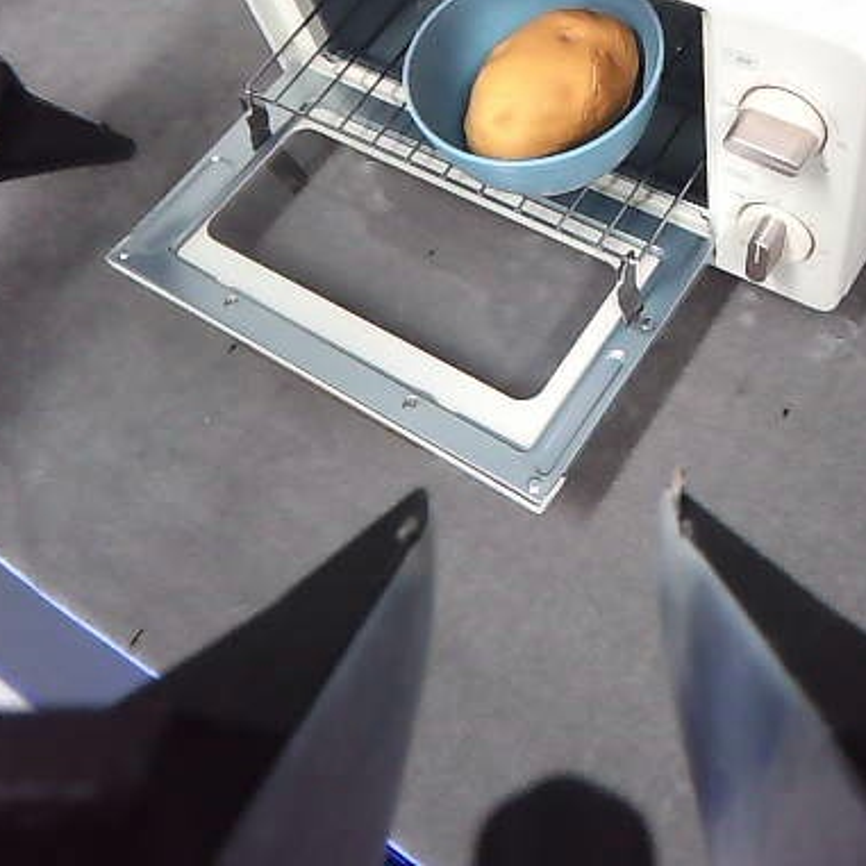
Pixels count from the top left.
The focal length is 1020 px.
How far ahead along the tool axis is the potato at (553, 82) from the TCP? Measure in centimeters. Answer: Roughly 34.0 centimeters ahead of the tips.
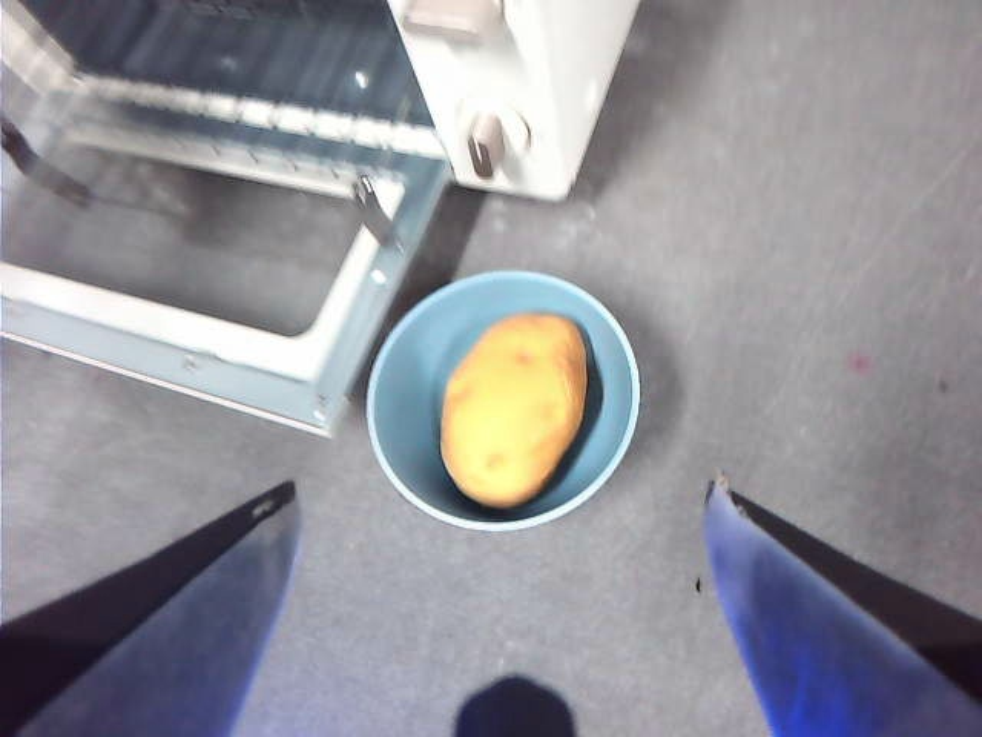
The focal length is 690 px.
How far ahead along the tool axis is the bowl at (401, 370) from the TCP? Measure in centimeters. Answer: Roughly 19.3 centimeters ahead of the tips.
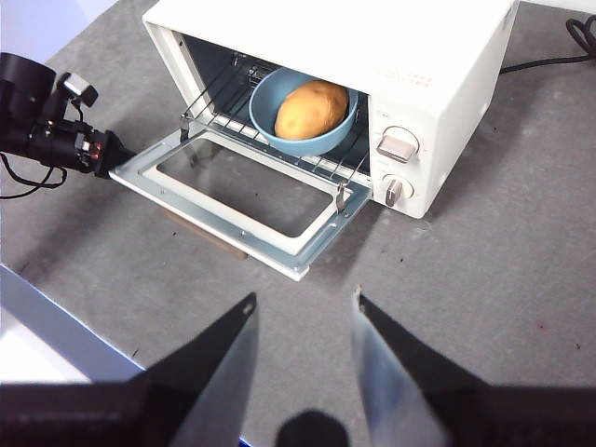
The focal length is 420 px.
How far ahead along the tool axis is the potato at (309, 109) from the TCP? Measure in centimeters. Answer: Roughly 34.7 centimeters ahead of the tips.
